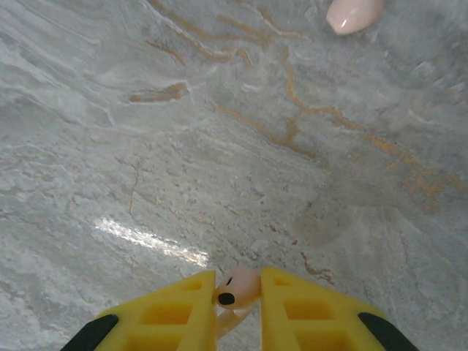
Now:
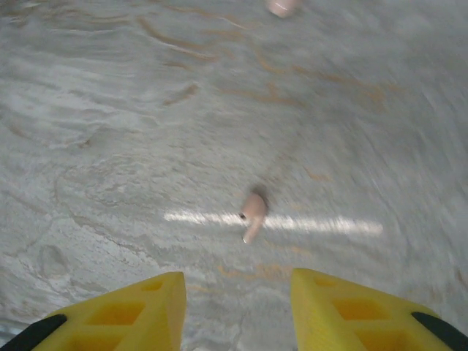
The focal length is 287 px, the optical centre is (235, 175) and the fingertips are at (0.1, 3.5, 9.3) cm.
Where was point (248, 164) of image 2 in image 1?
[224, 223]
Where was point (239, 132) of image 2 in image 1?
[225, 174]
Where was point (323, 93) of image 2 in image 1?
[361, 158]
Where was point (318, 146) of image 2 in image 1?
[331, 231]
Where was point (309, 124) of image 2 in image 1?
[328, 195]
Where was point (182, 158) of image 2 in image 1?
[129, 182]
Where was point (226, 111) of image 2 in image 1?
[216, 138]
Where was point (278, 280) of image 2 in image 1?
out of view
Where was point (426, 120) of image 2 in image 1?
out of view
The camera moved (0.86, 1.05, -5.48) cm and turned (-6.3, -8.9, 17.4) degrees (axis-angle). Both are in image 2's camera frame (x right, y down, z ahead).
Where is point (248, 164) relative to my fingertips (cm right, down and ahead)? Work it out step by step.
Same point in image 1: (224, 223)
Lens distortion: small
Corrected for the turn = (224, 223) rotated by (6.3, 8.9, -17.4) degrees = (278, 186)
Parallax in x = 278 - 248 = 30 px
Pixels from centre = 278 - 235 = 43 px
Depth = (focal length * move right - pixels from centre * move ahead) / parallax = (287 * 0.86 - 43 * (-5.48)) / 30 = (246.82 - (-235.64)) / 30 = 482.46 / 30 = 16.1 cm
Right of the camera = (x - centre x) * depth / focal length = (248 - 235) * 16.1 / 287 = 0.7 cm
Down from the camera = (y - centre y) * depth / focal length = (164 - 175) * 16.1 / 287 = -0.6 cm
From the fingertips = (right, down, depth) - fingertips = (0.7, -0.6, 16.1) - (0.1, 3.5, 9.3) = (0.6, -4.1, 6.8) cm
Is that point where the fingertips would close? no
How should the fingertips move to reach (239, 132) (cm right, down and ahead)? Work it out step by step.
Same point in image 1: (225, 174)
Lens distortion: small
Corrected for the turn = (225, 174) rotated by (6.3, 8.9, -17.4) degrees = (265, 139)
Parallax in x = 265 - 239 = 26 px
Pixels from centre = 265 - 235 = 30 px
Depth = (focal length * move right - pixels from centre * move ahead) / parallax = (287 * 0.86 - 30 * (-5.48)) / 26 = (246.82 - (-164.4)) / 26 = 411.22 / 26 = 15.8 cm
Right of the camera = (x - centre x) * depth / focal length = (239 - 235) * 15.8 / 287 = 0.2 cm
Down from the camera = (y - centre y) * depth / focal length = (132 - 175) * 15.8 / 287 = -2.4 cm
From the fingertips = (right, down, depth) - fingertips = (0.2, -2.4, 15.8) - (0.1, 3.5, 9.3) = (0.1, -5.9, 6.5) cm
Is that point where the fingertips would close? no
